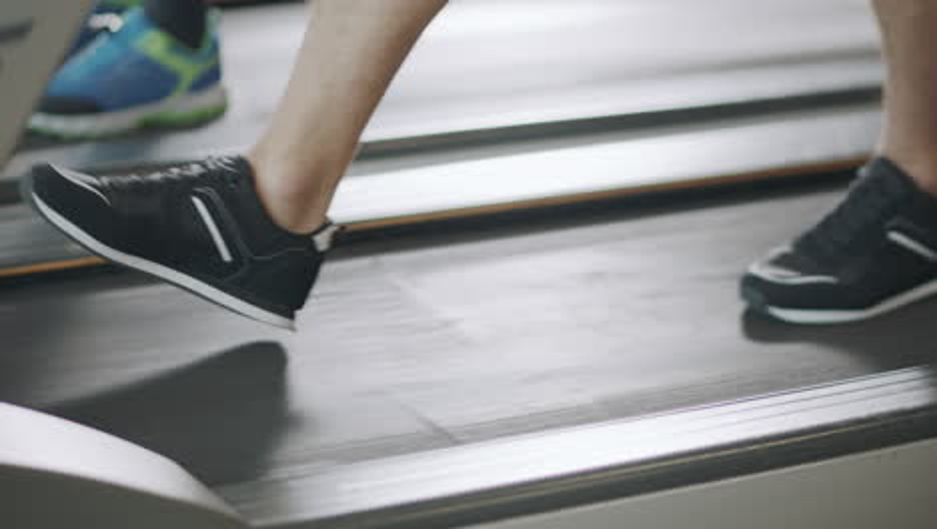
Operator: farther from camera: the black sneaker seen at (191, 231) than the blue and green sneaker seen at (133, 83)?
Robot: No.
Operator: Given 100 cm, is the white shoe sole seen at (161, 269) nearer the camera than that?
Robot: No.
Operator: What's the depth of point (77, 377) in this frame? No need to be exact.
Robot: 189 cm.
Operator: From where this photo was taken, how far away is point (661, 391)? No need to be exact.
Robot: 187 cm.
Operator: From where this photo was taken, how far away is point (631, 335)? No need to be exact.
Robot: 200 cm.
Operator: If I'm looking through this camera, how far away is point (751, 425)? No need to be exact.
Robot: 173 cm.
